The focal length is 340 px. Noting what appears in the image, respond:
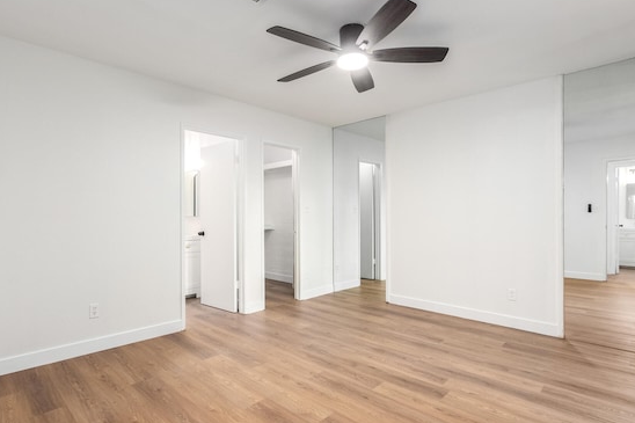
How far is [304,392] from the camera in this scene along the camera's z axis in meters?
2.28

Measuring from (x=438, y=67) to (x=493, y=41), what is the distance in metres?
0.53

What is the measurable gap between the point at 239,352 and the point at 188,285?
7.49 feet

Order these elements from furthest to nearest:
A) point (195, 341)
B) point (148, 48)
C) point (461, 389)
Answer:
1. point (195, 341)
2. point (148, 48)
3. point (461, 389)

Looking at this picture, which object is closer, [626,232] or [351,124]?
[626,232]

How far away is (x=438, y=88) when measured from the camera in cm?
367

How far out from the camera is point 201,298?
4.71 m

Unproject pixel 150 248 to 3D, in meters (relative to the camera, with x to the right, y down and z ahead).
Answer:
(-1.61, 0.35, 3.26)

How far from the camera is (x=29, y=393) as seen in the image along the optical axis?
223 cm

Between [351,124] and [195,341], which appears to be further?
[351,124]

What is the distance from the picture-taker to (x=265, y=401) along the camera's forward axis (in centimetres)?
216

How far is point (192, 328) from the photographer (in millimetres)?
3561

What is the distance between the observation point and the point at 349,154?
550 cm

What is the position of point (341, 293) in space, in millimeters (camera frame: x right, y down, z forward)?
(350, 1230, 5148)

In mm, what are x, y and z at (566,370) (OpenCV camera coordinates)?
(1857, 1188, 2606)

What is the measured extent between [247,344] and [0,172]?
92.7 inches

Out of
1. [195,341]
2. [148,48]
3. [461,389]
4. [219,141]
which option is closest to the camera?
[461,389]

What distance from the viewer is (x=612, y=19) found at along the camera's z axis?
7.78 ft

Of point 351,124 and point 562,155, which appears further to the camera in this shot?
point 351,124

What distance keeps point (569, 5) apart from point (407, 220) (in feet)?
8.79

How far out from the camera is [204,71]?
317 centimetres

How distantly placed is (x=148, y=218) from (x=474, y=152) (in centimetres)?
351

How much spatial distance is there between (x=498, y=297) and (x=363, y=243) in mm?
2620
